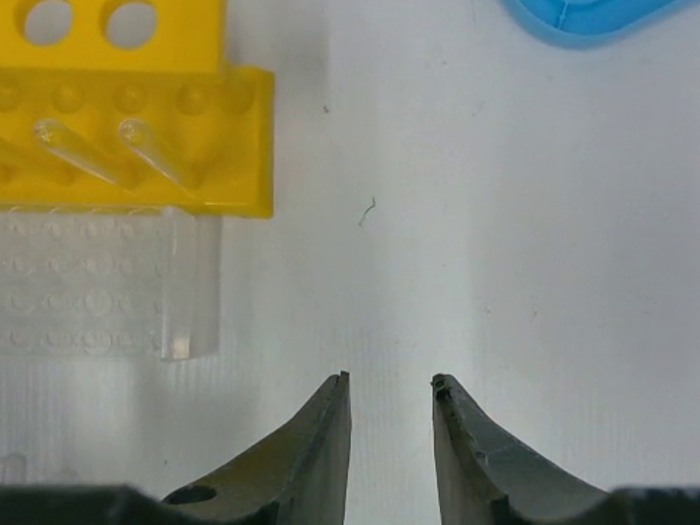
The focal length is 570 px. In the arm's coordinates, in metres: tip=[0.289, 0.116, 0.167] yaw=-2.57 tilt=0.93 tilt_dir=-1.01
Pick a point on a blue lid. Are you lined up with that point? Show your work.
Blue lid: at (569, 5)
Where the gripper would land if lowered vertically: (387, 363)
Offset right in the image ≈ 0.098 m
Offset up in the image ≈ 0.194 m
Image right, in the arm's axes = (cos(yaw), sin(yaw)) = (cos(-2.57), sin(-2.57)) = (-0.841, -0.541)
Image up, in the arm's axes = (-sin(yaw), cos(yaw)) = (0.541, -0.841)
Move = offset right * image right + offset up * image up = 0.098 * (-0.841, -0.541) + 0.194 * (0.541, -0.841) = (0.023, -0.216) m
Goal = tip + move = (0.289, 0.116) + (0.023, -0.216) = (0.312, -0.100) m
Distance to move = sqrt(0.023^2 + (-0.216)^2) = 0.217 m
Lined up (within 0.02 m)? 0.217 >= 0.02, so no
